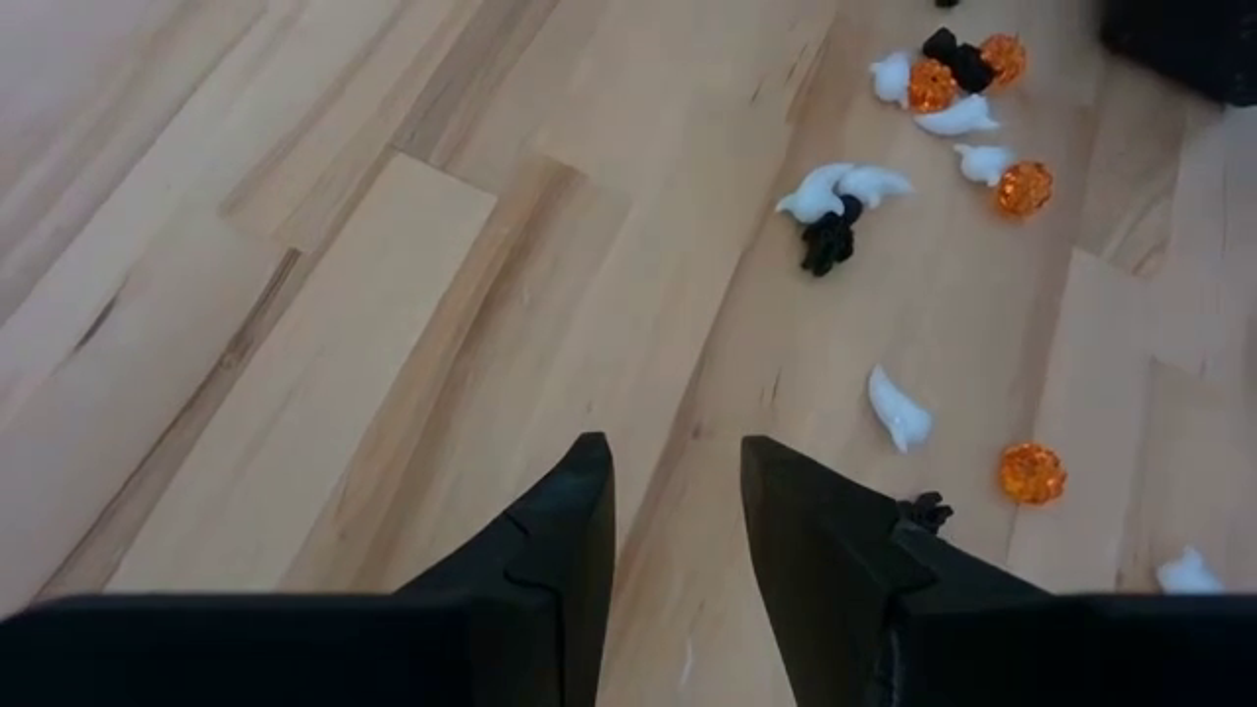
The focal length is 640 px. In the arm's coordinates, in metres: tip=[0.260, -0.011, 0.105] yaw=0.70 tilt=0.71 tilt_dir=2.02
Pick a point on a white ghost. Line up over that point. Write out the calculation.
White ghost: at (906, 419)
Where the gripper would land: (595, 523)
Gap right in the image ≈ 0.115 m
Gap up in the image ≈ 0.038 m
Image right, in the arm's axes = (cos(yaw), sin(yaw)) = (cos(0.70), sin(0.70)) = (0.765, 0.644)
Image up, in the arm's axes = (-sin(yaw), cos(yaw)) = (-0.644, 0.765)
Move = gap right × image right + gap up × image up = 0.115 × (0.765, 0.644) + 0.038 × (-0.644, 0.765) = (0.064, 0.103) m
Target = tip + move = (0.260, -0.011) + (0.064, 0.103) = (0.324, 0.092) m
Distance to move = √(0.064² + 0.103²) = 0.121 m
Lined up to begin with (within 0.02 m)? 0.121 ≥ 0.02, so no
